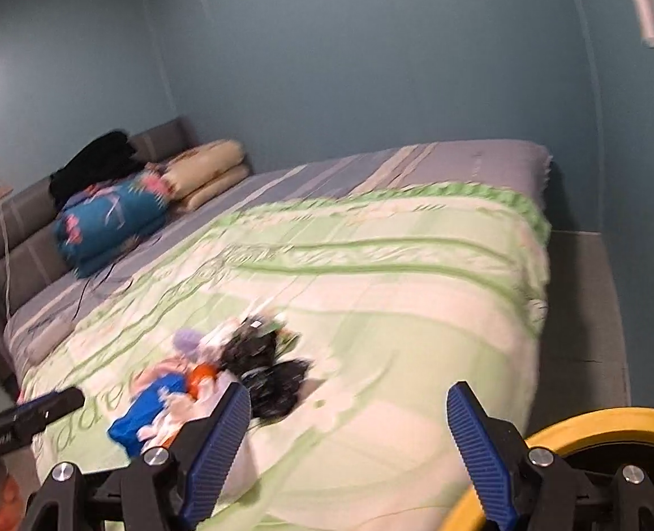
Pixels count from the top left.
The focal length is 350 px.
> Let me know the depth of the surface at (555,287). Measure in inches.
43.6 inches.
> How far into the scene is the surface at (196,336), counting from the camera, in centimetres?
The depth is 48.4 centimetres.
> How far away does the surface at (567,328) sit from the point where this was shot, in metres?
Maybe 0.917 metres.
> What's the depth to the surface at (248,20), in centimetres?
About 170.5 centimetres from the camera.
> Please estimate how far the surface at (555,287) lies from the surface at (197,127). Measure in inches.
About 99.2 inches, straight-line.
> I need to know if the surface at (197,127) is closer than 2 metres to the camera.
No.
